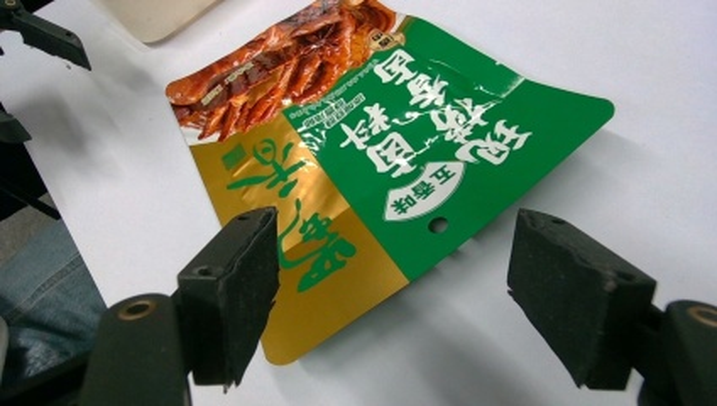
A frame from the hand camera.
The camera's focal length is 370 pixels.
Now find how far pixel <266, 354> is from the pouch seen at <406, 161>. Round it. Spell it out.
Ten centimetres.
Now find how far pixel <410, 334> is from pixel <78, 22>. Round it. Spell it out.
Forty-nine centimetres.
Now find how far pixel <103, 146> is from pixel <141, 53>. Round it. Spell it out.
Eleven centimetres.
Now find how far pixel <496, 307> is from pixel <623, 58>. Round it. Spell it out.
Fifteen centimetres.
How far off is pixel <410, 334> from whoever took this picture? Round it. Spell it out.
Fourteen centimetres.
